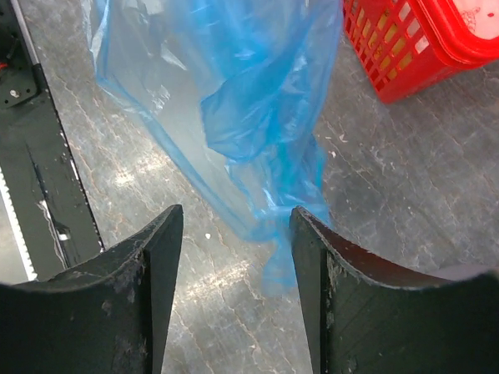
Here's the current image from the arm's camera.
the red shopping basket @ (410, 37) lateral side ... Right.
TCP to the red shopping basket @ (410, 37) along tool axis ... 6.9 in.
